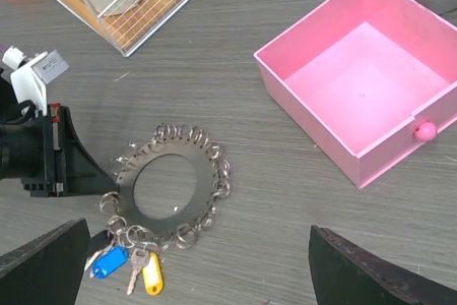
**Question:** In this shot, which object is closer to the gripper's fingertips, the yellow key @ x=153, y=281 or the pink box @ x=375, y=74?
**Answer:** the yellow key

**Question:** As pictured, are the gripper fingers to the right or the left of the blue key @ x=115, y=258?
**Answer:** right

**Question:** Which vertical direction in the frame gets the blue key @ x=115, y=258 over to the pink box @ x=375, y=74?
**Answer:** up

